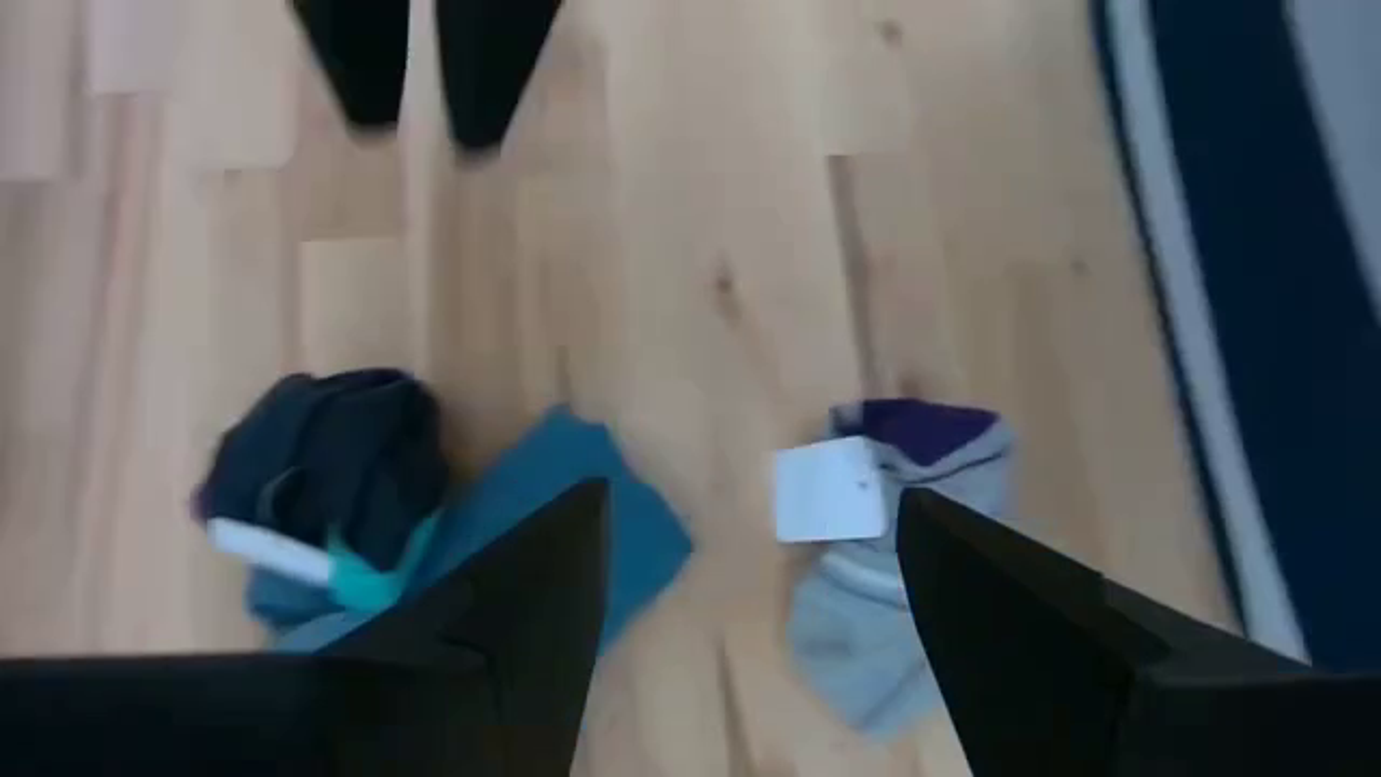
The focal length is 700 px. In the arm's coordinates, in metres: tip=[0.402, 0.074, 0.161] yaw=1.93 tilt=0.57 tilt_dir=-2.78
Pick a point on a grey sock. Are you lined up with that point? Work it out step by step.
Grey sock: pixel (859, 639)
Going straight down, the gripper lands at: (722, 531)
Error right in the picture ≈ 0.047 m
Error up in the picture ≈ -0.037 m
Picture right, in the arm's axes = (cos(yaw), sin(yaw)) = (cos(1.93), sin(1.93)) = (-0.352, 0.936)
Picture up, in the arm's axes = (-sin(yaw), cos(yaw)) = (-0.936, -0.352)
Move = error right × picture right + error up × picture up = 0.047 × (-0.352, 0.936) + (-0.037) × (-0.936, -0.352) = (0.018, 0.057) m
Goal = tip + move = (0.402, 0.074) + (0.018, 0.057) = (0.420, 0.131) m
Distance to move = √(0.018² + 0.057²) = 0.060 m
Lined up (within 0.02 m)? 0.060 ≥ 0.02, so no
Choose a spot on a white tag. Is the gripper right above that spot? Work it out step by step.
White tag: pixel (825, 493)
Going straight down, the gripper lands at: (722, 531)
Error right in the picture ≈ 0.037 m
Error up in the picture ≈ 0.014 m
Picture right, in the arm's axes = (cos(yaw), sin(yaw)) = (cos(1.93), sin(1.93)) = (-0.352, 0.936)
Picture up, in the arm's axes = (-sin(yaw), cos(yaw)) = (-0.936, -0.352)
Move = error right × picture right + error up × picture up = 0.037 × (-0.352, 0.936) + 0.014 × (-0.936, -0.352) = (-0.026, 0.030) m
Goal = tip + move = (0.402, 0.074) + (-0.026, 0.030) = (0.376, 0.104) m
Distance to move = √((-0.026)² + 0.030²) = 0.040 m
Lined up (within 0.02 m)? 0.040 ≥ 0.02, so no
